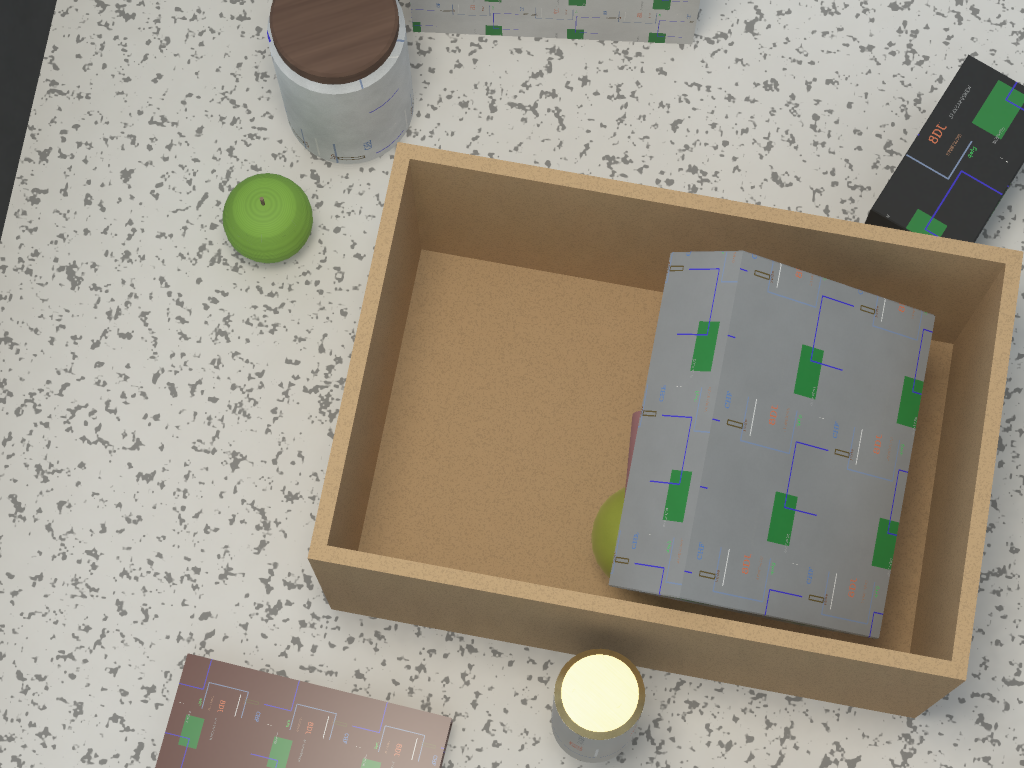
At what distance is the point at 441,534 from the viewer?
1.460 m

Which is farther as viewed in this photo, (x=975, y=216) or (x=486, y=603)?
(x=975, y=216)

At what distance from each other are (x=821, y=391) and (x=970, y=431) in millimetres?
108

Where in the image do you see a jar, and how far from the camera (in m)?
(343, 75), 1.393 m

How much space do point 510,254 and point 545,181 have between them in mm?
146

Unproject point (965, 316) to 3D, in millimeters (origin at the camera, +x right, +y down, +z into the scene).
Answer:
(290, -43, 1436)

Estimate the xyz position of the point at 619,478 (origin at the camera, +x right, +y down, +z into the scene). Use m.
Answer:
(0.070, 0.062, 1.469)

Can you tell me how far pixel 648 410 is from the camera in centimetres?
130.4

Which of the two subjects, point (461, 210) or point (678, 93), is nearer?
point (461, 210)

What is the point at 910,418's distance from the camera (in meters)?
1.352

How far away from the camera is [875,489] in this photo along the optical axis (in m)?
1.336

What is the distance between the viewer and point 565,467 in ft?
4.827

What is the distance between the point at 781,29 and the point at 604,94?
133 mm

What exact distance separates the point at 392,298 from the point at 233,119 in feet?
0.749

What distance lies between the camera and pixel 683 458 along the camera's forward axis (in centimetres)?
127.1

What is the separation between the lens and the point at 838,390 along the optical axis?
1.316 meters

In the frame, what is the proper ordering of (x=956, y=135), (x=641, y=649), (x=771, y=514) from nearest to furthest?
(x=771, y=514)
(x=641, y=649)
(x=956, y=135)

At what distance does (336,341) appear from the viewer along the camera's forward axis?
4.915ft
